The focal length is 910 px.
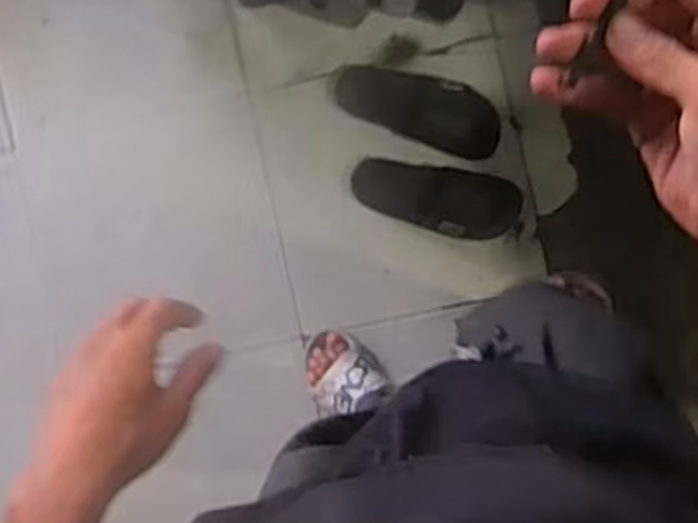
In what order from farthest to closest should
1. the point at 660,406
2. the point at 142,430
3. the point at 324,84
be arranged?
the point at 324,84 → the point at 660,406 → the point at 142,430

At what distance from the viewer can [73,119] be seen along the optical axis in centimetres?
137.1

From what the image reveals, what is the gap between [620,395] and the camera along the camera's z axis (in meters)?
0.584

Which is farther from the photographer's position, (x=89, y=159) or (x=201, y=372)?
(x=89, y=159)

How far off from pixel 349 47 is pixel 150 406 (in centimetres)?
93.2

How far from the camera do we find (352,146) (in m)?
1.333

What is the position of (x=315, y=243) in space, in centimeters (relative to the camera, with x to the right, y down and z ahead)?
(-5.0, -2.7, 134.9)

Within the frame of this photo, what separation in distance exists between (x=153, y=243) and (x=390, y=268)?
1.199ft

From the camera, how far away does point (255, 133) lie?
135.0 centimetres

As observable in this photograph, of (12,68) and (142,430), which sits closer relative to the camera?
(142,430)

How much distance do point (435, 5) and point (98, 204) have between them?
1.912 feet

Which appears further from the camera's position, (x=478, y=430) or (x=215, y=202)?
(x=215, y=202)

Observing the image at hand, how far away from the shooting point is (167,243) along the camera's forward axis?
1.383 m

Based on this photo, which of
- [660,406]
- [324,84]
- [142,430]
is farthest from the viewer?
[324,84]

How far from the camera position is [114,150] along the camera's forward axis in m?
1.377

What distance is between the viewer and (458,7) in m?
1.279

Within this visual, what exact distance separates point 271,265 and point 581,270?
17.87 inches

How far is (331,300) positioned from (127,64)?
46.7 centimetres

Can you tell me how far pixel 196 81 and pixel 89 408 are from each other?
94.5 cm

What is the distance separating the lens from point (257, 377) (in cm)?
135.9

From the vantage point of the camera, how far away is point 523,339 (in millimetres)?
642

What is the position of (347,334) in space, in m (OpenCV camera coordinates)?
(-0.002, 0.107, 1.340)

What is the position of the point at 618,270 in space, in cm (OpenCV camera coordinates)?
(38.1, 1.2, 129.6)
